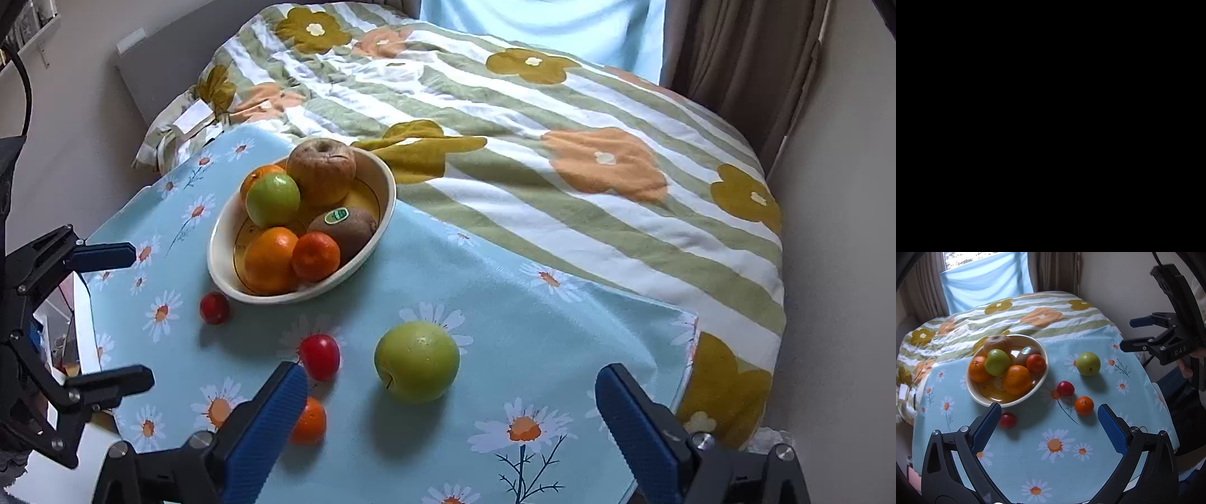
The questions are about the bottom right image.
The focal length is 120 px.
The distance from the camera to the spot at x=1073, y=467 is 0.16m.
The range from the camera to the cream oval ceramic bowl at x=1040, y=379 is 0.23m.
The spot at x=1131, y=363 appears at a camera distance of 0.29m.
Of the spot at x=982, y=431 and the spot at x=980, y=330, the one farther from the camera is the spot at x=980, y=330.
The distance of the spot at x=982, y=431 from the cream oval ceramic bowl at x=1040, y=379 is about 0.17m.
Looking at the spot at x=1087, y=290 and the spot at x=1062, y=308, the one further back is the spot at x=1087, y=290.
From the lens, the spot at x=1024, y=280 is about 1.13m away.
